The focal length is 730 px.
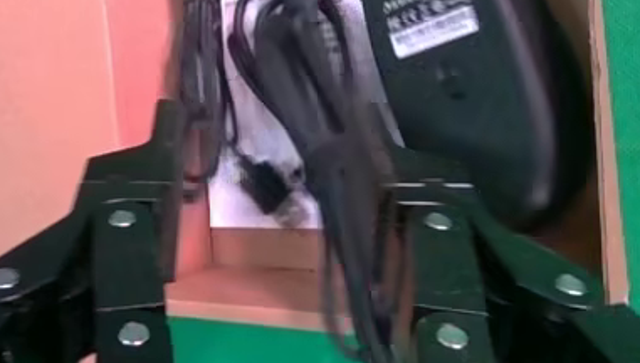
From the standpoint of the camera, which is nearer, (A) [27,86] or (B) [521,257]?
(B) [521,257]

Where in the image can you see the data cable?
(320, 86)

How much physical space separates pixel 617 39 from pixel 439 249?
0.496 ft

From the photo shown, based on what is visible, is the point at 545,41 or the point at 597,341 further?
the point at 545,41

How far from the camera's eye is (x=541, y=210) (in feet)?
0.736

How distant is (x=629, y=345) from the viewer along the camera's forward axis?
4.08 inches

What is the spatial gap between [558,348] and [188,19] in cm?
22.9

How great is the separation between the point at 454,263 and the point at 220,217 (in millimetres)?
216

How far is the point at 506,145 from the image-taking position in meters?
0.225

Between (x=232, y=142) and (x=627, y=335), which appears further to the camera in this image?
(x=232, y=142)

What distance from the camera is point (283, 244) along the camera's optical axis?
0.311m

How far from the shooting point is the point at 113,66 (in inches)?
11.53

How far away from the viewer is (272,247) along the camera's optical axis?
0.313m

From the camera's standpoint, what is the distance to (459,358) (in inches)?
3.89

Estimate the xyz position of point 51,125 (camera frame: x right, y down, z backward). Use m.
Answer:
(-0.119, -0.025, -0.310)

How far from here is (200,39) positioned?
0.982 ft

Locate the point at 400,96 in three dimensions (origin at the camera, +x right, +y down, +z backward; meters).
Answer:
(0.025, -0.028, -0.241)

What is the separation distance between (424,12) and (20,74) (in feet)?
0.614

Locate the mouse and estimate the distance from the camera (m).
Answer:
(471,59), 0.226 m
